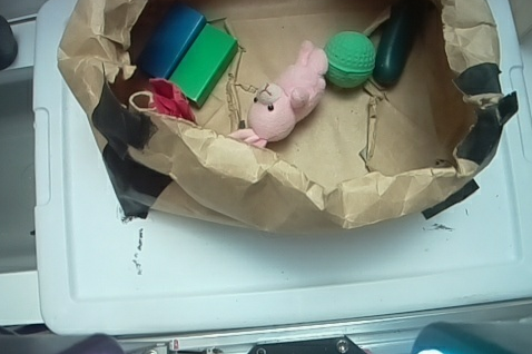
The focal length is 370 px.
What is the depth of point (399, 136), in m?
0.282
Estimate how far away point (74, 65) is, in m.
0.193
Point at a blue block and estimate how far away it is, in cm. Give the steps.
Pixel: (170, 40)
Edge pixels: (148, 73), (192, 9)
Span in pixels = √((192 − 148)² + (73 − 9)²) = 78 px
Actual span ≈ 6.1 cm
Depth = focal length × actual span ÷ span in pixels = 370 × 6.1 ÷ 78 = 28.9 cm
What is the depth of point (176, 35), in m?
0.276
